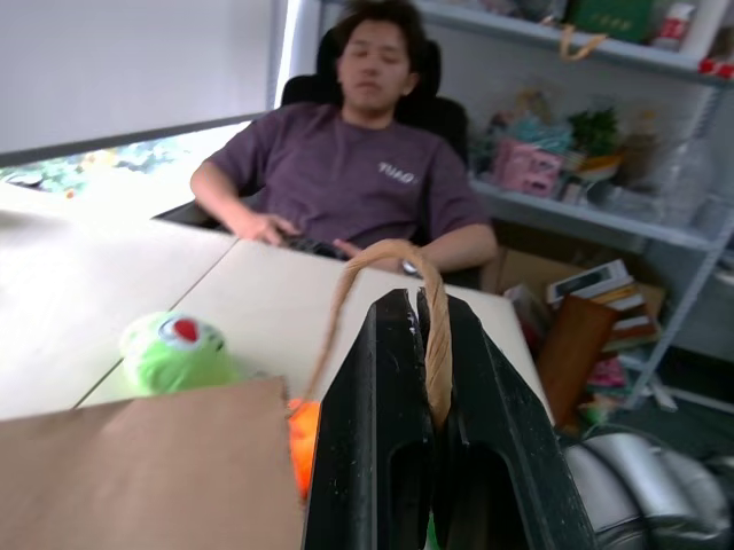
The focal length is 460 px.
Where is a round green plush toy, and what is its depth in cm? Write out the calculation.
Pixel: (174, 352)
Edges: (123, 359), (224, 343)
Size in the image = √((224 - 123)² + (359 - 343)²) = 102 px
True size ≈ 7.5 cm
Depth = focal length × true size / size in the image = 460 × 7.5 / 102 = 33.8 cm
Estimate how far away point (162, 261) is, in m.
0.565
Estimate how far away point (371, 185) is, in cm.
96.8
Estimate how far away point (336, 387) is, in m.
0.070
